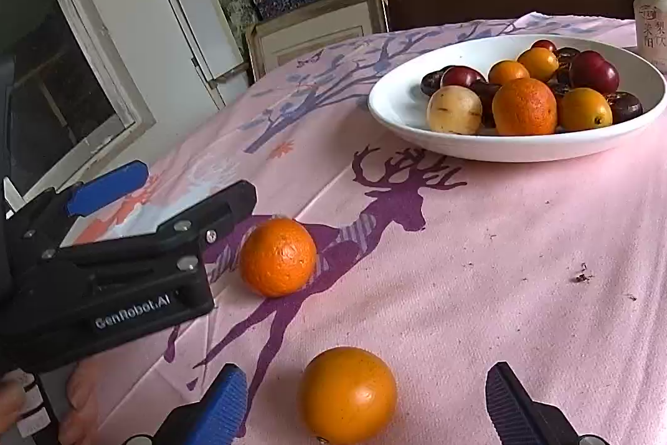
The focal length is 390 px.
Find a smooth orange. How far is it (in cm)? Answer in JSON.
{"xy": [347, 396], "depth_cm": 12.7}
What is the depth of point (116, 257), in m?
0.118
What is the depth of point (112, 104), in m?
1.111
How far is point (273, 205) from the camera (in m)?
0.300
